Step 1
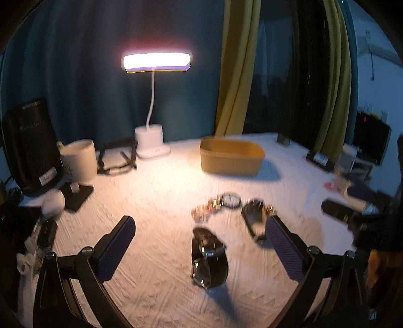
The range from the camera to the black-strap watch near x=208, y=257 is 13.2 centimeters.
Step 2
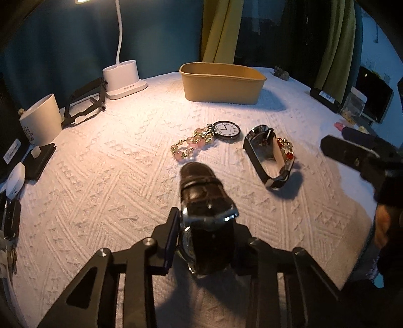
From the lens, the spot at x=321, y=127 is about 24.5 centimeters away.
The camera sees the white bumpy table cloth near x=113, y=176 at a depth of 15.5 centimeters.
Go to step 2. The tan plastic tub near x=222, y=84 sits 23.6 centimeters from the camera.
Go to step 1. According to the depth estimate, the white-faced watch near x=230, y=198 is 29.5 centimeters from the camera.
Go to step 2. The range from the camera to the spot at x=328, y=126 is 25.1 centimeters.
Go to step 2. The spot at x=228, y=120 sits 23.2 centimeters from the camera.
